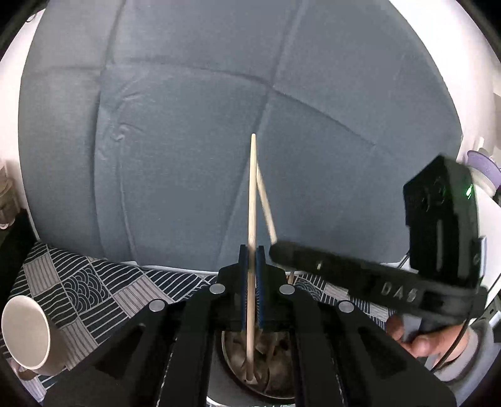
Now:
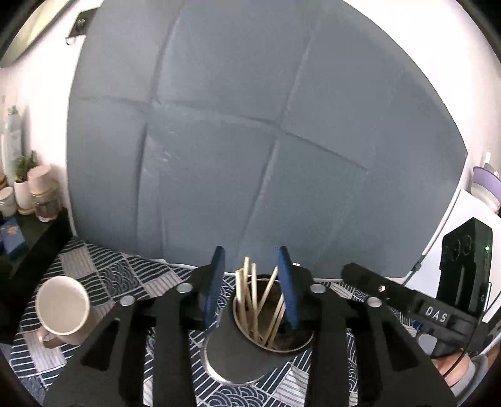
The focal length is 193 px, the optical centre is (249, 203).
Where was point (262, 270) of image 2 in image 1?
hidden
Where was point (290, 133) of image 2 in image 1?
[285, 94]
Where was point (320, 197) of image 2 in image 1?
[321, 175]
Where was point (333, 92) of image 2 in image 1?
[335, 50]
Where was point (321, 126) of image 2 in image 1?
[322, 88]
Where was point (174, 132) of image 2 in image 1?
[132, 99]
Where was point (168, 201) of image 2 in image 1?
[130, 190]
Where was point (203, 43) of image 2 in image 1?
out of view
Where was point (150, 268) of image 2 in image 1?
[119, 273]
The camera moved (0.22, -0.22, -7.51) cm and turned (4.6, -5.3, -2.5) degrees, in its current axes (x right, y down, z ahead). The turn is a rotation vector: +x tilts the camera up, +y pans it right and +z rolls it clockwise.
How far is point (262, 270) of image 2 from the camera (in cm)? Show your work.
Match in image 1: hidden, so can't triangulate
Depth ≈ 41.7 cm
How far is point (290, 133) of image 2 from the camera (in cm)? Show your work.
Match in image 1: (285, 94)
Lens distortion: too large to triangulate
Depth ≈ 27.6 cm
